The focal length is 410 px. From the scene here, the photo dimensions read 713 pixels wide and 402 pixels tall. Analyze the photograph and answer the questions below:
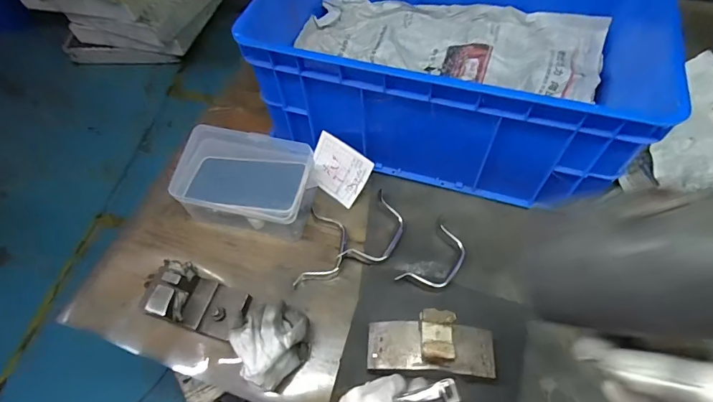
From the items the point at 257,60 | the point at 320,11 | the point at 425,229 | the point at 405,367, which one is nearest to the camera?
the point at 405,367

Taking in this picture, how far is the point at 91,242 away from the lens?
1531mm

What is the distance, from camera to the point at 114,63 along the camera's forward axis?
2.04m

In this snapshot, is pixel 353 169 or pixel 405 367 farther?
pixel 353 169

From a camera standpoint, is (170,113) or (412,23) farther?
(170,113)

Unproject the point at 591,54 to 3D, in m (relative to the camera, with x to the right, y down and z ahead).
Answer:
(0.390, -0.244, 0.680)

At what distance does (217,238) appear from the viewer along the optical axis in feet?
1.96

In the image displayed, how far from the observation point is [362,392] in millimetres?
380

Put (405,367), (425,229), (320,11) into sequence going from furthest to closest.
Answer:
(320,11) > (425,229) > (405,367)

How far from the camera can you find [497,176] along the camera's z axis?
1.923 ft

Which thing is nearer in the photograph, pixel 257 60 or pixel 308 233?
pixel 257 60

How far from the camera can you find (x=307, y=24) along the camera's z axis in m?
0.70

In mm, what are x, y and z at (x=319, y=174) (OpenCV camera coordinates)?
(-56, -40, 626)

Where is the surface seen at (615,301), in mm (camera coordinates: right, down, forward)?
(113, 44, 179)

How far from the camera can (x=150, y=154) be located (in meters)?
1.68

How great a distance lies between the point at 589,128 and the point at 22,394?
1.67 m

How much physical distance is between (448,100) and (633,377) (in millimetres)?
340

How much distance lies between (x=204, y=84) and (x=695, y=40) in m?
1.93

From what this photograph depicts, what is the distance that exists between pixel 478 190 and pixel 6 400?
60.63 inches

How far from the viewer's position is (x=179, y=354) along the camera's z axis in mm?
515

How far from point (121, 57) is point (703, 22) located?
224.1 cm

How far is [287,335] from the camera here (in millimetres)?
461

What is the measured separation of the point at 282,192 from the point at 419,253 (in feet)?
0.67
